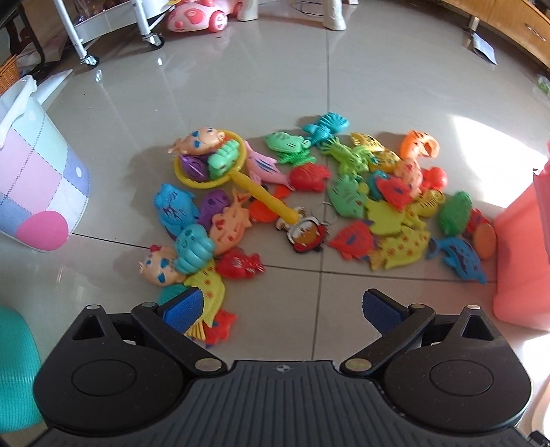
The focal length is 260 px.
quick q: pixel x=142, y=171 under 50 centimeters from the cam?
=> Yes
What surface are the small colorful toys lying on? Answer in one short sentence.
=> They are lying on a grey tiled floor.
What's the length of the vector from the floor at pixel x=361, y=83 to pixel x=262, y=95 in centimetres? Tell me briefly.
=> Close to 17.2 centimeters.
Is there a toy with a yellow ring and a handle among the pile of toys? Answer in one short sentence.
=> Yes, a toy with a yellow ring and a long yellow handle is among them.
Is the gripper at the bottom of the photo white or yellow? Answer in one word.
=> Black
